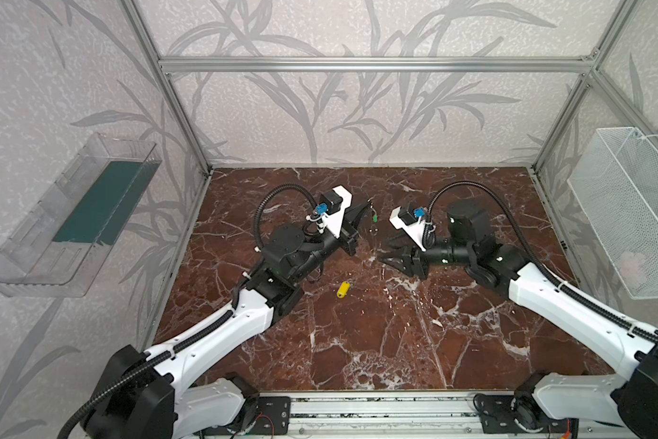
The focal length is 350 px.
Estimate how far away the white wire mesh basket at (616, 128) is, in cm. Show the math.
Physical span ≈ 9.7 cm
Endpoints: (596, 128), (636, 128)
Apparent span = 636 - 596 = 40 px
Depth = focal length · physical span / apparent span = 350 · 9.7 / 40 = 84.9 cm
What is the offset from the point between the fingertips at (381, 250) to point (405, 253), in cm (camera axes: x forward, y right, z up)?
-7.6, 4.1, 0.7
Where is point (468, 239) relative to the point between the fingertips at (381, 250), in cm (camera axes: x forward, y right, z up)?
-12.2, 14.5, 3.8
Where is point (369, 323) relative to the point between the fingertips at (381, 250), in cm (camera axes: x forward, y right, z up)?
15.3, -1.8, -20.9
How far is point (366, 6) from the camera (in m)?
0.87
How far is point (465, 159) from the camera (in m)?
1.28
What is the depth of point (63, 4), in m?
0.68
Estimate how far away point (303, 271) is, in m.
0.62
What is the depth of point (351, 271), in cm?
98.1
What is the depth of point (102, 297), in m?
0.78
